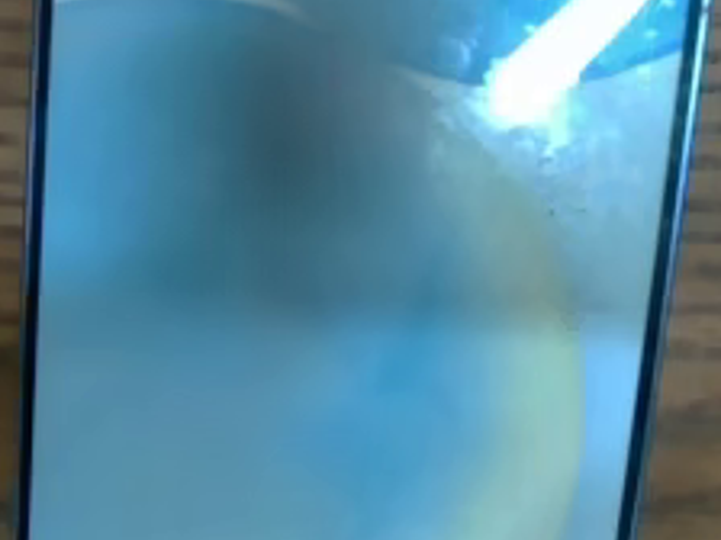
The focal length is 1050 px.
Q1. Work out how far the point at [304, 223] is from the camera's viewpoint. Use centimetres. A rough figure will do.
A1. 12 centimetres

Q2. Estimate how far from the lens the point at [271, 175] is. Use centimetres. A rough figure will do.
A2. 12 centimetres

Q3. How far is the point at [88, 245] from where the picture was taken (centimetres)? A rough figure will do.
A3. 12 centimetres

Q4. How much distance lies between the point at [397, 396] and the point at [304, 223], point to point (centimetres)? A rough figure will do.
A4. 2 centimetres

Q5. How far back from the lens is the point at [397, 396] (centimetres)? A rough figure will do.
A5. 12 centimetres

